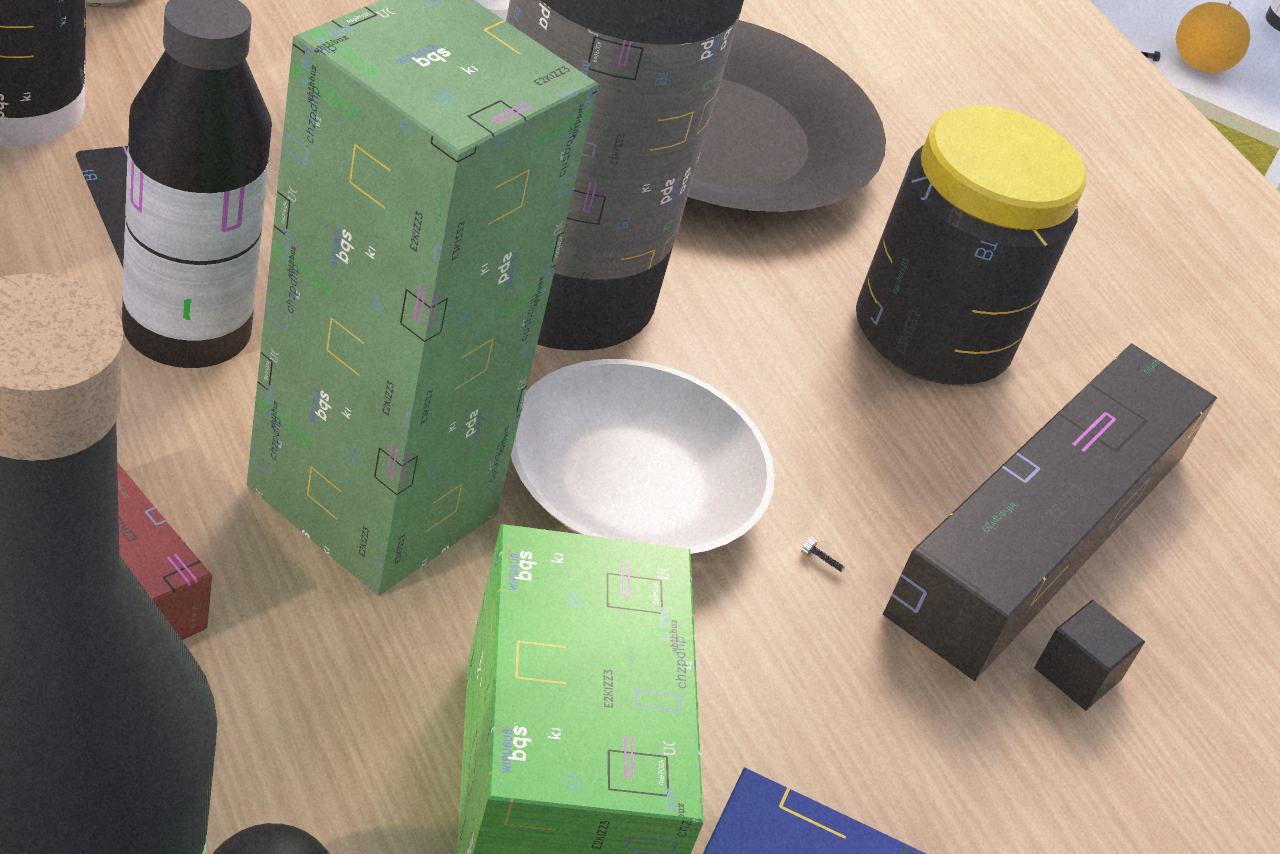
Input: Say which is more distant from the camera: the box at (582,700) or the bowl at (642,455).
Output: The bowl, I'd say.
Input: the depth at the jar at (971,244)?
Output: It's about 0.795 m away.
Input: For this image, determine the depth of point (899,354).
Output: It's 0.843 m away.
